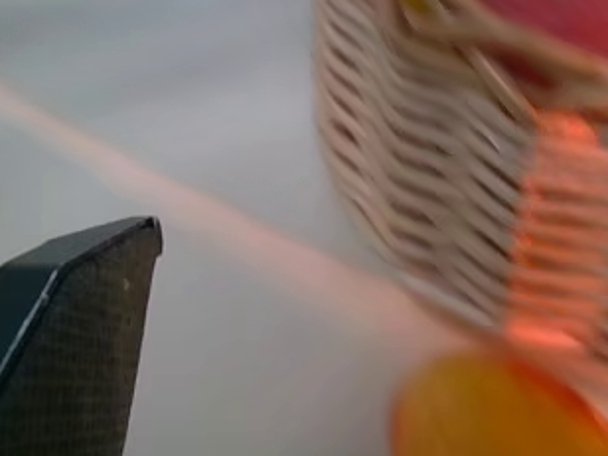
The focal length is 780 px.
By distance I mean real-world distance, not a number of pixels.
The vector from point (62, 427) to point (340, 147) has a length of 5.9 inches.
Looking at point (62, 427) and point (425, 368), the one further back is point (425, 368).
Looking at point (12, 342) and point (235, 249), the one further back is point (235, 249).
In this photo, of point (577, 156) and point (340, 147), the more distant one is point (340, 147).
